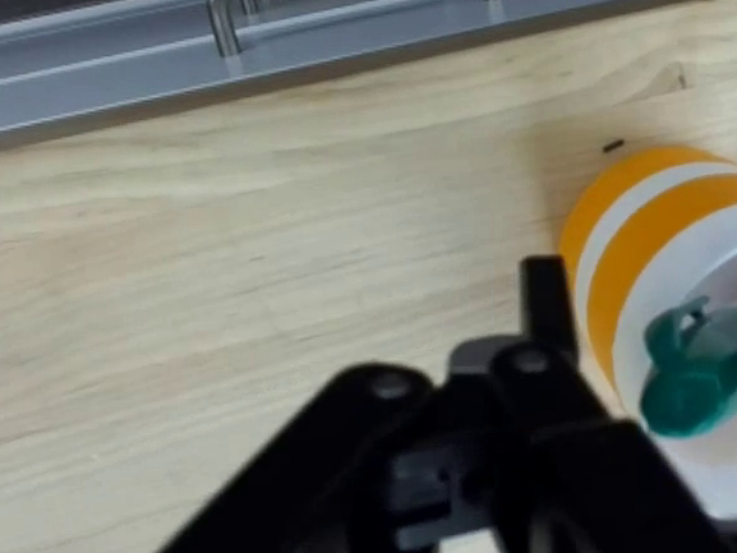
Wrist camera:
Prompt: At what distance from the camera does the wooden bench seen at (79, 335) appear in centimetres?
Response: 26.5

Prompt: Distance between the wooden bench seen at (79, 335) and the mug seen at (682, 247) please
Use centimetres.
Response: 16.0

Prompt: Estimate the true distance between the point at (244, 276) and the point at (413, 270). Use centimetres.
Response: 4.6

